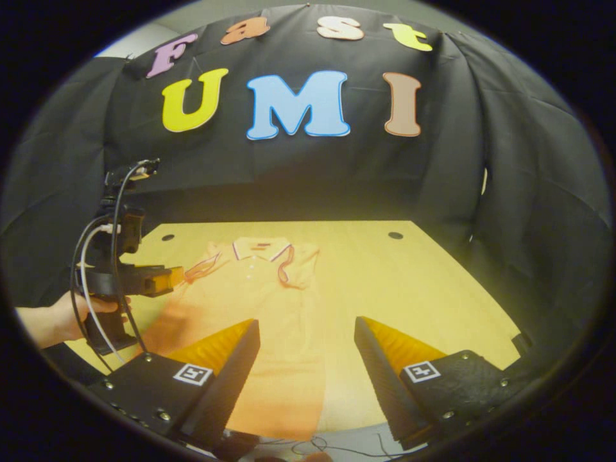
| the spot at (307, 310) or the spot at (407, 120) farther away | the spot at (407, 120) |
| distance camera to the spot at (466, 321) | 29.8 cm |
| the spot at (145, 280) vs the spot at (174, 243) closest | the spot at (145, 280) |
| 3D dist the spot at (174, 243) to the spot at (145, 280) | 47.8 cm |
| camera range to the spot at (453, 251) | 73.1 cm |
